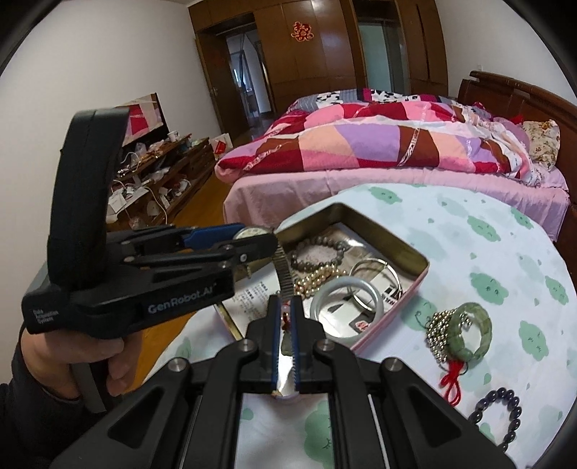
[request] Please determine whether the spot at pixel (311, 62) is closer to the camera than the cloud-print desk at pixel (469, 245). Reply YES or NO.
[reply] NO.
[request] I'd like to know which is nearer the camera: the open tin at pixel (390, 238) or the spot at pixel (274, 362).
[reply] The spot at pixel (274, 362).
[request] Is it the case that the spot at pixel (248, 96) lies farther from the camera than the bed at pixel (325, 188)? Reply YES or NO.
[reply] YES.
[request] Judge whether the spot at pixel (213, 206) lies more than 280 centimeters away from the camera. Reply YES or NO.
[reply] NO.
